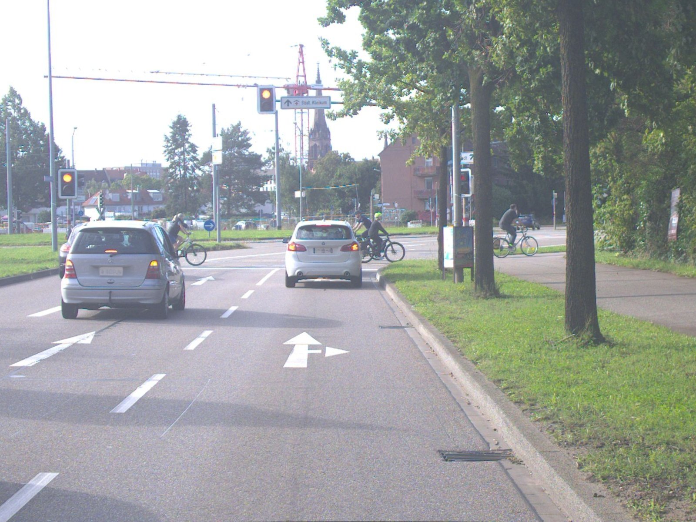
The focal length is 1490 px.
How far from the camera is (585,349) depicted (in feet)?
52.0

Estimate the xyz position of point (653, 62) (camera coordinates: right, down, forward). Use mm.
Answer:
(3854, -2489, 18759)

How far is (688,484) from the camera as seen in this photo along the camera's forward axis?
25.8 feet

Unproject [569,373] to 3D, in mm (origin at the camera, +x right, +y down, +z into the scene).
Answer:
(2055, 1042, 13834)

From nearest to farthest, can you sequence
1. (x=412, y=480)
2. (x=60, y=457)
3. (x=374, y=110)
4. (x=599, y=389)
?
1. (x=412, y=480)
2. (x=60, y=457)
3. (x=599, y=389)
4. (x=374, y=110)

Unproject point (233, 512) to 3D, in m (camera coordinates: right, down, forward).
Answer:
(-0.62, 1.36, 8.13)

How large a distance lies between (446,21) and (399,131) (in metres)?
11.8

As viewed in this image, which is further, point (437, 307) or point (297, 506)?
point (437, 307)

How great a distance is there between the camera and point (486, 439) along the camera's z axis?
10.9m

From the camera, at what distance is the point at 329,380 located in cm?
1479

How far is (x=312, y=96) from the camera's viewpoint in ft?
170

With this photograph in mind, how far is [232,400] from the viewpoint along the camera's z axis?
13186 millimetres

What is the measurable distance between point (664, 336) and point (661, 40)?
3.68 meters

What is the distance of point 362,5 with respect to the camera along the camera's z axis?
1002 inches

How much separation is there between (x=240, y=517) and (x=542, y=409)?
3.89 m

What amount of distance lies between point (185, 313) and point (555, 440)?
15.8 meters

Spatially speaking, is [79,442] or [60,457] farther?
[79,442]

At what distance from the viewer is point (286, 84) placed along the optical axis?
2021 inches

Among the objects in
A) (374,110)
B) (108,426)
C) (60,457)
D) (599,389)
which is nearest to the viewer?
(60,457)

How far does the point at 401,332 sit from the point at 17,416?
407 inches

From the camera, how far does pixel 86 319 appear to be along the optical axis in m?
23.4

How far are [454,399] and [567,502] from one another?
5211mm
